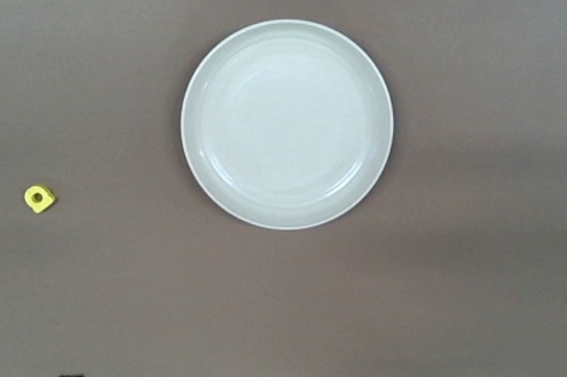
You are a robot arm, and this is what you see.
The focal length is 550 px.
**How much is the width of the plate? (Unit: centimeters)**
19.7 cm

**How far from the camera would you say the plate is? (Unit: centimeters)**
52.1 cm

